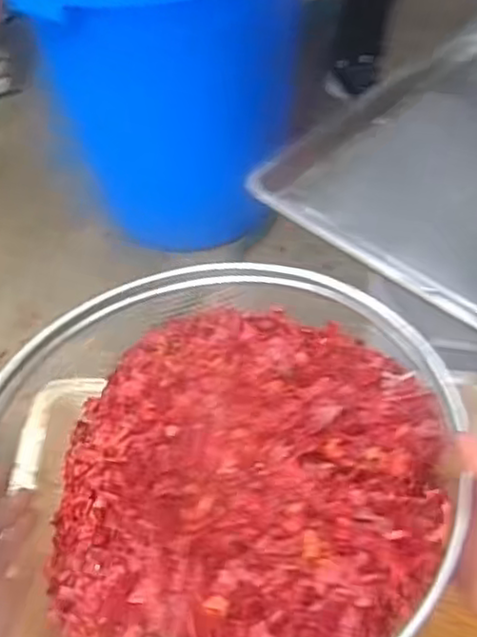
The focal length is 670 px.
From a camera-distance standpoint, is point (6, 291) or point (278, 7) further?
point (6, 291)

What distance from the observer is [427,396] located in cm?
53.5

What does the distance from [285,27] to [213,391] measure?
80.6 centimetres

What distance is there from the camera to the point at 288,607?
1.445 ft

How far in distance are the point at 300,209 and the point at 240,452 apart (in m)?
0.385

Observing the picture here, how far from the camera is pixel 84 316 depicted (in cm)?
63.4

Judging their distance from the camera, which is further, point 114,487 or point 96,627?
point 114,487

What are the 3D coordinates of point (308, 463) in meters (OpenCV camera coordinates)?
(0.053, 0.111, 0.515)

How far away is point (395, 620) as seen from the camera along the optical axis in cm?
43.4

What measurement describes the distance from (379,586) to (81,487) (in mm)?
257

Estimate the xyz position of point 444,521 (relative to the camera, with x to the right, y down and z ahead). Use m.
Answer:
(0.139, 0.138, 0.461)

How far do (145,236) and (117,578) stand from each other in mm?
978

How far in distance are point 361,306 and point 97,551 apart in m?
0.291

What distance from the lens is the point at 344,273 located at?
1295 mm

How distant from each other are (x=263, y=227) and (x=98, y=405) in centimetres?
79.9

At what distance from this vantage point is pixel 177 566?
46.8 cm

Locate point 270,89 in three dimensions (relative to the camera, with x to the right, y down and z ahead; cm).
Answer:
(5.7, -41.1, 122.9)

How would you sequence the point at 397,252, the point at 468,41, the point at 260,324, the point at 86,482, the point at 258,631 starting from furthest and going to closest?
the point at 468,41, the point at 397,252, the point at 260,324, the point at 86,482, the point at 258,631

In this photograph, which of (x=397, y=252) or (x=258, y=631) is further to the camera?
(x=397, y=252)

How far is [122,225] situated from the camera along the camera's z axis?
54.30 inches

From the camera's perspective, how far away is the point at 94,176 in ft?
4.382

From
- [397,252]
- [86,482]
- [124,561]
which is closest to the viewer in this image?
[124,561]

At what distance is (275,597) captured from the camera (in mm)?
447
